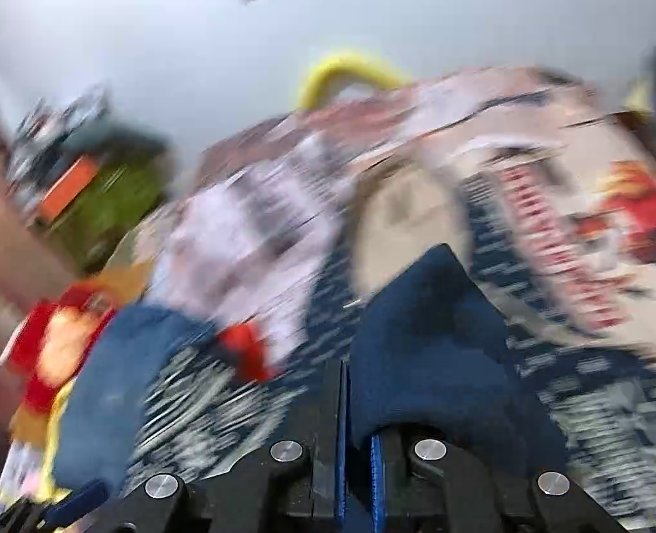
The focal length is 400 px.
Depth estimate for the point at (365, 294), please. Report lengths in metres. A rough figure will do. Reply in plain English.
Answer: The z-distance from the camera to the point at (365, 294) is 0.39 m.
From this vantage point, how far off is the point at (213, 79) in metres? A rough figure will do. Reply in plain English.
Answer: The camera sees the point at (213, 79) at a depth of 1.39 m.
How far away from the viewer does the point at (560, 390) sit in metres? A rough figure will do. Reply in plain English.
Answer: The scene depth at the point at (560, 390) is 0.25 m.
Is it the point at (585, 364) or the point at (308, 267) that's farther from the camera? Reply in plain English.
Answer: Of the point at (585, 364) and the point at (308, 267), the one with the larger depth is the point at (308, 267).
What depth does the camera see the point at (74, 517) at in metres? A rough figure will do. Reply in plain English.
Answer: The point at (74, 517) appears at a camera distance of 0.18 m.
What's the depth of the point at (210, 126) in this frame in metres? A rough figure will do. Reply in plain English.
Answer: The point at (210, 126) has a depth from the camera of 1.55 m.
